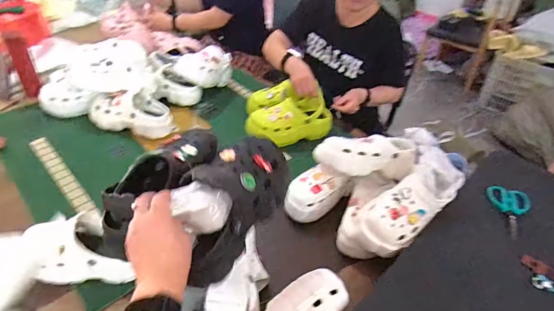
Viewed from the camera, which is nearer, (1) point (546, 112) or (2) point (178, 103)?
(2) point (178, 103)

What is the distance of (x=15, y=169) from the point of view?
1043mm

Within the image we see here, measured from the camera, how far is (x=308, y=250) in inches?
32.80

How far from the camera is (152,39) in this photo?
52.97 inches

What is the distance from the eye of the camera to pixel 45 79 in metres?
1.28

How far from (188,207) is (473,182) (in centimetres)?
103.4

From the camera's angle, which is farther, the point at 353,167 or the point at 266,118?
the point at 266,118

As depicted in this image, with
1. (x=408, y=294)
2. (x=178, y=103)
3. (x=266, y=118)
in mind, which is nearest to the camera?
(x=408, y=294)

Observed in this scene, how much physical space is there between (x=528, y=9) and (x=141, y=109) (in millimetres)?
2462

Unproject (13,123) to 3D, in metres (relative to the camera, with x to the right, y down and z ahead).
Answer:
(-0.789, -0.095, 1.096)

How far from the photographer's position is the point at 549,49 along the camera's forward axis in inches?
87.59

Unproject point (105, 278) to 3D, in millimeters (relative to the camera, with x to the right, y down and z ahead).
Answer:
(-338, 242, 722)

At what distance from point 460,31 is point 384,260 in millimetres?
2314

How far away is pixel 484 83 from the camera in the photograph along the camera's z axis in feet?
7.74

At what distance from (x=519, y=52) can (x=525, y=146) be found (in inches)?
22.50

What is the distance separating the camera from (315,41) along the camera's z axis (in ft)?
4.30

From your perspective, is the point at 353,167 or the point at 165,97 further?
the point at 165,97

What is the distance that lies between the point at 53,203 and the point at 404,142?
1.01 metres

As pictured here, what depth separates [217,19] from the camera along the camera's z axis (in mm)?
1550

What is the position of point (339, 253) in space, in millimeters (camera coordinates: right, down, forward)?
(141, 221, 825)

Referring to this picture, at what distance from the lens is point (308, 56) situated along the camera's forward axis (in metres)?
1.35

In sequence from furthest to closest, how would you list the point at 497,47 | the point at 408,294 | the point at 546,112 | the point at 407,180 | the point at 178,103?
the point at 497,47, the point at 546,112, the point at 178,103, the point at 407,180, the point at 408,294

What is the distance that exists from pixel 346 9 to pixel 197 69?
1.686ft
